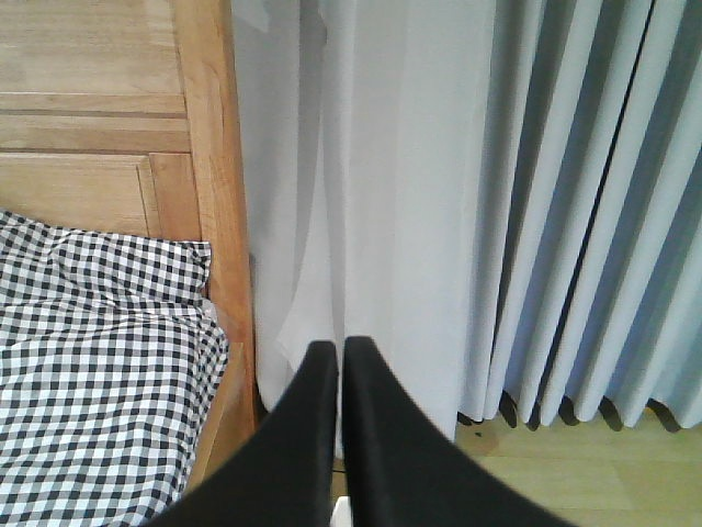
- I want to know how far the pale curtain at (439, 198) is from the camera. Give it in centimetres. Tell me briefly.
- Along the camera's viewing axis, the pale curtain at (439, 198) is 94.7cm out.
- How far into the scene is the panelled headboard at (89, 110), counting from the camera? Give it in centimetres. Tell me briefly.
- The z-distance from the camera to the panelled headboard at (89, 110) is 80.9cm.
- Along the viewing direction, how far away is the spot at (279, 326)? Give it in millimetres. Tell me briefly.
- Seen from the camera, the spot at (279, 326) lies at a depth of 1053mm.
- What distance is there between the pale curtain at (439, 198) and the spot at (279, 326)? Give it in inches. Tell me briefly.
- distance from the pale curtain at (439, 198) to the spot at (279, 326) is roughly 15.4in
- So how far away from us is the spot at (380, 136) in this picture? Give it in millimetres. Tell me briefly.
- The estimated depth of the spot at (380, 136) from the camera is 894mm.
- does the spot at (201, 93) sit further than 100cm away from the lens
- No
